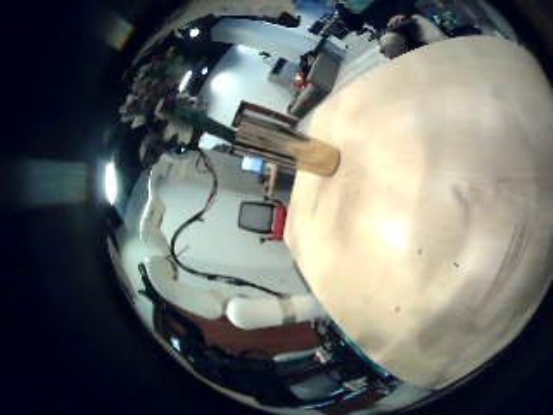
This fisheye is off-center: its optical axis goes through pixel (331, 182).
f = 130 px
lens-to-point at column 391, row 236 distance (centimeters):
20.7
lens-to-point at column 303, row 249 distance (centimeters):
45.7
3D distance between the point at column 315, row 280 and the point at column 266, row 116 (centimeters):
388.3
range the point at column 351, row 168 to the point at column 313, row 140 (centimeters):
12.9
